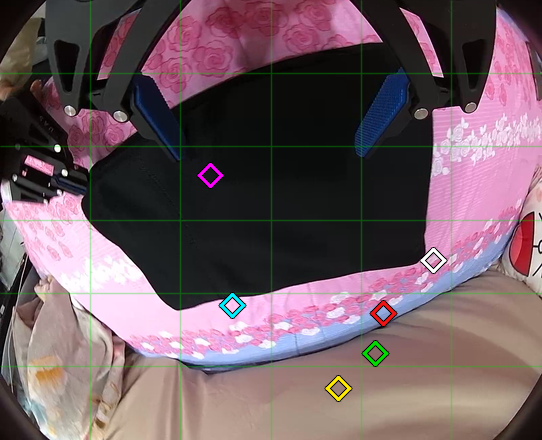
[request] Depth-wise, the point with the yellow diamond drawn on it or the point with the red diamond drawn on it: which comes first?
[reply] The point with the yellow diamond drawn on it
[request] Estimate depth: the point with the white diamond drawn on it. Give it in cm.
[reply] 30.1 centimeters
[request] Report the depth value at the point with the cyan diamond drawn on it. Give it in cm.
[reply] 30.5 centimeters
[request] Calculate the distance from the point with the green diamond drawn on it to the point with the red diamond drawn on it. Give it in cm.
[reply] 9.4 centimeters
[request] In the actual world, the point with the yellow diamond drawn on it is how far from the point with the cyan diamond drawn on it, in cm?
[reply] 26.1 centimeters
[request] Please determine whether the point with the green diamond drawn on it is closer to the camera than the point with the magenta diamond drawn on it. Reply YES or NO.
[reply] NO
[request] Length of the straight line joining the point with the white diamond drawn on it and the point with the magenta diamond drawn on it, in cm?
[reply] 39.8 centimeters
